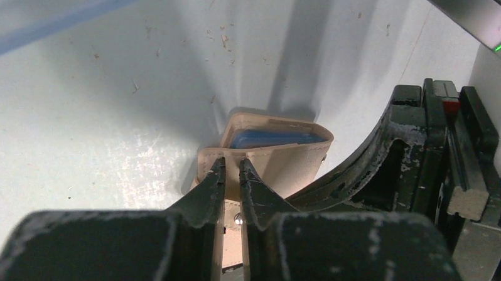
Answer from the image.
### If the jaws kept going straight ahead, would they pass within 2 cm of the tan bifold card holder seen at (287, 163)?
Options: Yes | No
No

### remaining TCP advance to the tan bifold card holder seen at (287, 163)? A rough figure will do.
1 cm

